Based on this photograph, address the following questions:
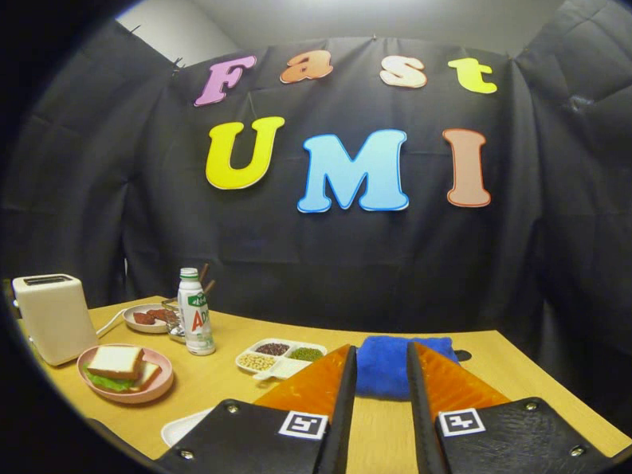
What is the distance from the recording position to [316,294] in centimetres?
80.7

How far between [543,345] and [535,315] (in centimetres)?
13.8

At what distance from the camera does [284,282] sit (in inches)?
32.78

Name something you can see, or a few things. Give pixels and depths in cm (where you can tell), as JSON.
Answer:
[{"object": "counter", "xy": [376, 432], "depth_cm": 22.5}, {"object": "pink plate", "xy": [162, 383]}, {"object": "toaster", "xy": [55, 317]}, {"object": "top bread slice", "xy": [116, 360]}]

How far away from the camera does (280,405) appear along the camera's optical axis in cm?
7.9

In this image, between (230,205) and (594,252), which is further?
(230,205)

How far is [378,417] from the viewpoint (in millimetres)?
258

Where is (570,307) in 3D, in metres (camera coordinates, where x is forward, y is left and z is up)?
(0.485, -0.758, -0.257)

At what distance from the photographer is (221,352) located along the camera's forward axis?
498 mm

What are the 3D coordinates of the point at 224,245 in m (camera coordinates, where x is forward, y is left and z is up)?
(0.889, 0.328, -0.033)

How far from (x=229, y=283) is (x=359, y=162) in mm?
638

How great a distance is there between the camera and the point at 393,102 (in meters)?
0.787

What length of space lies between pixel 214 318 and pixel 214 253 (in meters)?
0.268

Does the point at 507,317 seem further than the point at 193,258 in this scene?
No

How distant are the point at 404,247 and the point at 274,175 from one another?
1.664 ft

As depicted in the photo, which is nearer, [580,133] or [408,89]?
[580,133]

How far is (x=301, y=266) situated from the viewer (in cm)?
82.3

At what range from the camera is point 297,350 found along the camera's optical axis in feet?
1.626
